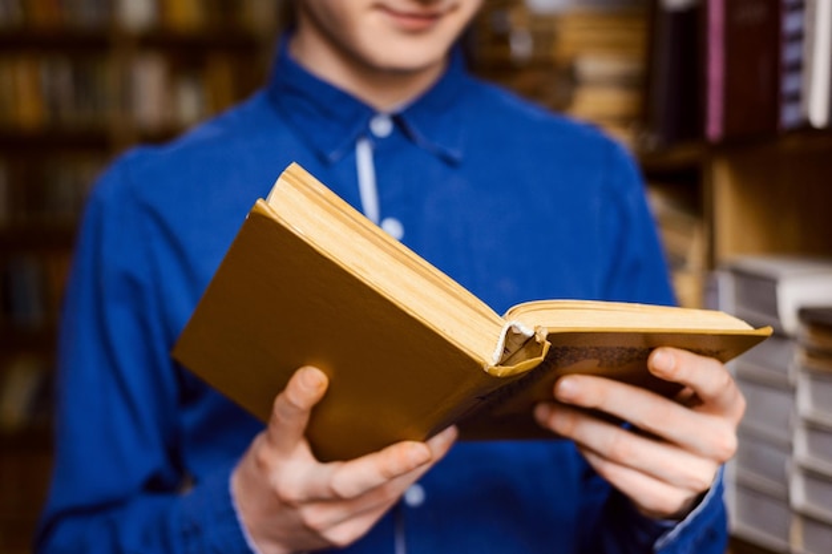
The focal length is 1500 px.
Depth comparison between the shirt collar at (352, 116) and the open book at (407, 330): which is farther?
The shirt collar
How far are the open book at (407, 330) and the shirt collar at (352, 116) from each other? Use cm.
29.5 cm
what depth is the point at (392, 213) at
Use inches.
37.2 in
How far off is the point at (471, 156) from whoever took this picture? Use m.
0.979 m
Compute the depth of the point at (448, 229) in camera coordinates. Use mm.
946 mm
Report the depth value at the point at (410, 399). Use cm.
73.3 cm
